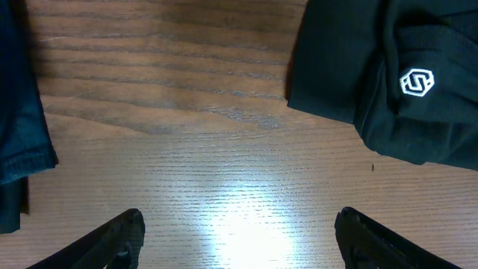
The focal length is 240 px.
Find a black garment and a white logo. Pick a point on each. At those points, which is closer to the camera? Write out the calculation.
Black garment: pixel (369, 40), depth ≈ 17.3 cm
White logo: pixel (417, 81), depth ≈ 14.9 cm
Comparison: 14.9 < 17.3
Closer to the camera: white logo
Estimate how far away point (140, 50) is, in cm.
17.1
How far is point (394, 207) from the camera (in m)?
0.207
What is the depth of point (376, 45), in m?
0.172
